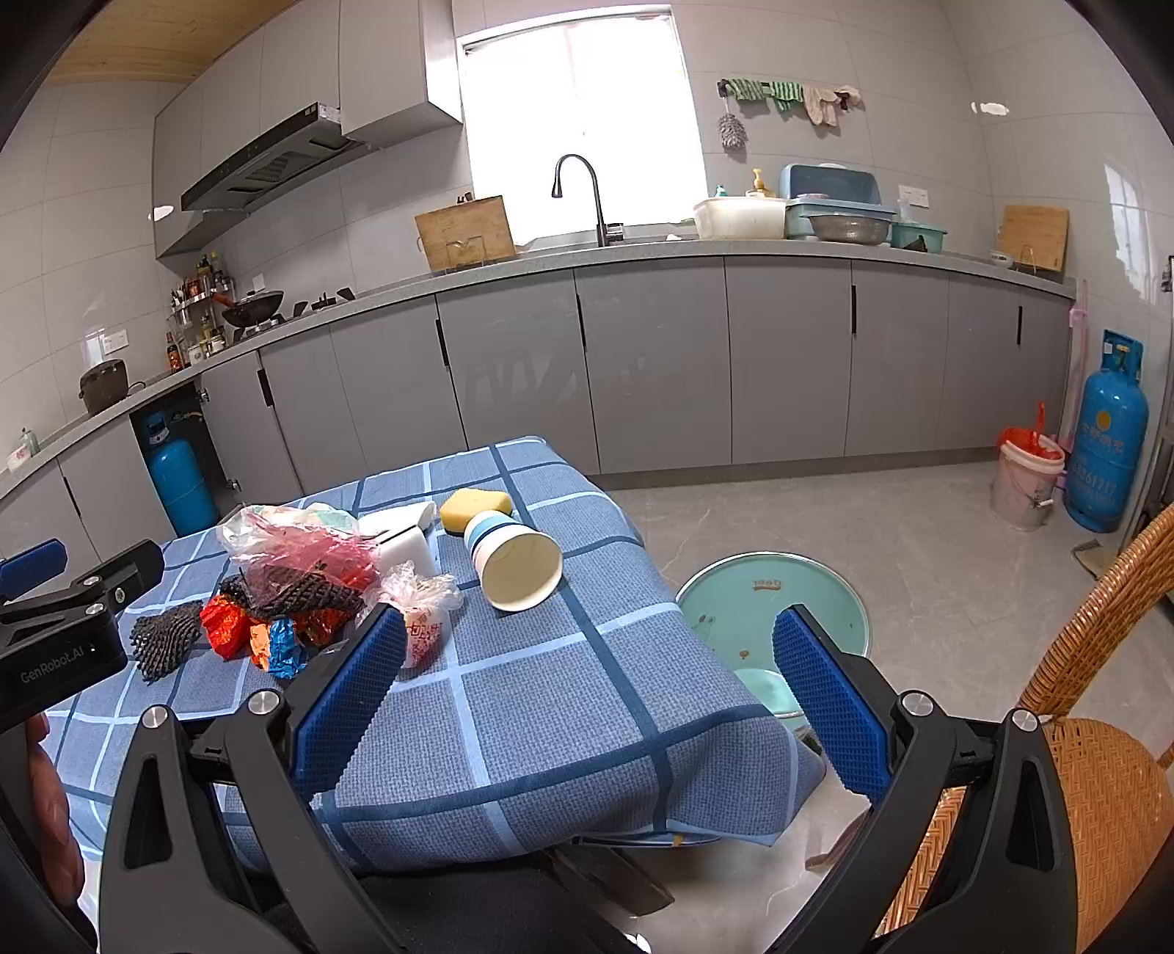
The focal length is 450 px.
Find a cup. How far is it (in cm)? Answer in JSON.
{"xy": [515, 561], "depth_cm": 34.8}
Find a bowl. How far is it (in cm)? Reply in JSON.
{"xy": [858, 230], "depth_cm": 105.3}
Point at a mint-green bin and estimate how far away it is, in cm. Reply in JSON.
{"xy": [731, 604], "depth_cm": 53.0}
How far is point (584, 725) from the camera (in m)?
0.249
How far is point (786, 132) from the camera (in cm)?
128.0
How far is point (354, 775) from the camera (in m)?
0.216
